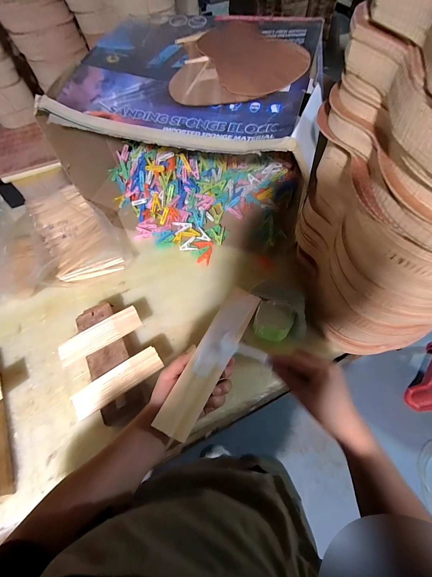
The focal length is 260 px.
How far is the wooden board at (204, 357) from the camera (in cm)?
39.4
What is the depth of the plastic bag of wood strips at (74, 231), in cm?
73.2
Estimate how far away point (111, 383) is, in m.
0.504
